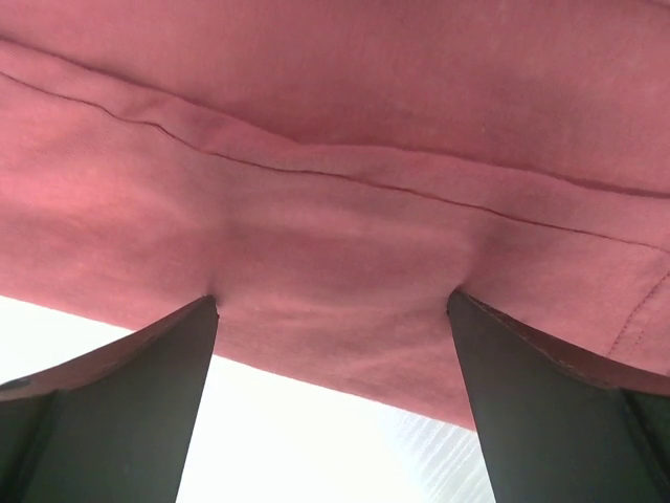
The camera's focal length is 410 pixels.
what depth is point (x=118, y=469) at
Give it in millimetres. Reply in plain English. The distance from the camera to point (x=118, y=469) is 82mm.
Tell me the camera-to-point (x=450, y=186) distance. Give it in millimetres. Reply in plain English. The depth of point (x=450, y=186) is 125mm.
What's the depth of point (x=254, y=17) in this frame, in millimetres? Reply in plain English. In camera coordinates, point (x=254, y=17) has a depth of 115mm.
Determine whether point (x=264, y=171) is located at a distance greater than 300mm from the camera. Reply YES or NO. NO
